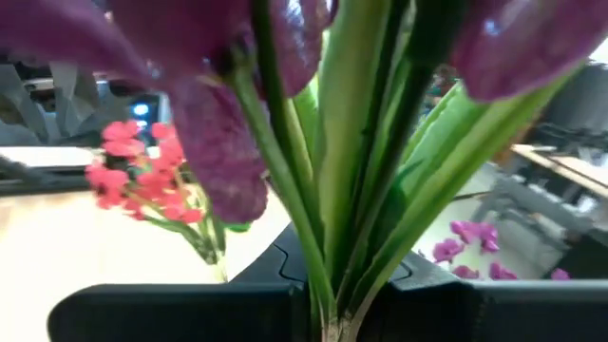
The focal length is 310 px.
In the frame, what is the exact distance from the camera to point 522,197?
258.6 centimetres

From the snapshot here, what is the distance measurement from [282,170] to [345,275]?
0.029 meters

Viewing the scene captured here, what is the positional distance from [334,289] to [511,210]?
3.292 m

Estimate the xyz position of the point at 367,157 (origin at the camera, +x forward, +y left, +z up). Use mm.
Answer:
(66, -14, 2)

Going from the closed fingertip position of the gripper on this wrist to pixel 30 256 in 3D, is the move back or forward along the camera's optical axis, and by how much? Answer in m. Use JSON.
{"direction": "forward", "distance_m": 0.373}

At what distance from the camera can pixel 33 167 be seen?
605mm

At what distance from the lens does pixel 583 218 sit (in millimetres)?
2314

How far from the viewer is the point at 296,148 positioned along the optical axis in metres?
0.068

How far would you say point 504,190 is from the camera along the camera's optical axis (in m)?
2.690

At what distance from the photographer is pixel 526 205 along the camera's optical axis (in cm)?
256.7

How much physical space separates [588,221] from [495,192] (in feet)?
2.124

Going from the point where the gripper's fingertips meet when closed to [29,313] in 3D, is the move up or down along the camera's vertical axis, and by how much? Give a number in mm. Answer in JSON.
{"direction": "down", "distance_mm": 178}

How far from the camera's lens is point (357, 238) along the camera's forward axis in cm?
7.0

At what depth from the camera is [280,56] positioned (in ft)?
0.200

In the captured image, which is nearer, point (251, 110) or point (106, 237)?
point (251, 110)

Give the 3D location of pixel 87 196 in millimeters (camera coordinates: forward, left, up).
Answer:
(632, 443, -59)

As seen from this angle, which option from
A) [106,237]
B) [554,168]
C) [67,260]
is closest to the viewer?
[67,260]

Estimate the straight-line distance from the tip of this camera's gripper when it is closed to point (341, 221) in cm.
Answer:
4.0

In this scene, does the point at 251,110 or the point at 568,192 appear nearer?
the point at 251,110

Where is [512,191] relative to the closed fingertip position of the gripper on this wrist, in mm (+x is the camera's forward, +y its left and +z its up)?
(2536, -1804, -186)

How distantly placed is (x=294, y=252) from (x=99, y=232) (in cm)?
62.4

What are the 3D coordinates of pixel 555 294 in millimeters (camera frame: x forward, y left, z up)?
(35, -29, -15)

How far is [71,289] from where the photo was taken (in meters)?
0.458

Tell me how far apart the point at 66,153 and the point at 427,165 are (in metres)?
0.869

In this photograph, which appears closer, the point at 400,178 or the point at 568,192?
the point at 400,178

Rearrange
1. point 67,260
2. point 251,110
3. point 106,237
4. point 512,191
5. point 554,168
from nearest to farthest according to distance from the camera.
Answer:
point 251,110 → point 67,260 → point 106,237 → point 554,168 → point 512,191
